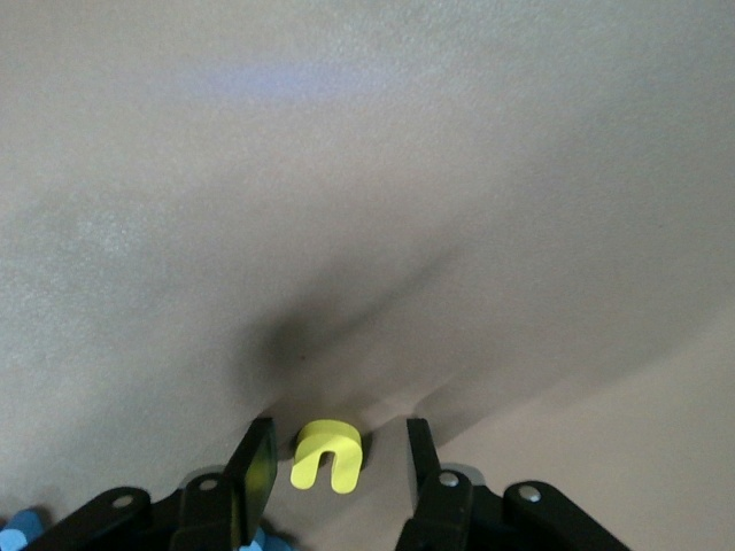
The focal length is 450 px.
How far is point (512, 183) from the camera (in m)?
0.14
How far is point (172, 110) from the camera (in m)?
0.12
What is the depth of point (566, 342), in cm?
15.5
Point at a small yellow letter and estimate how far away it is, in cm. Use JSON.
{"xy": [329, 436], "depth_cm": 15.0}
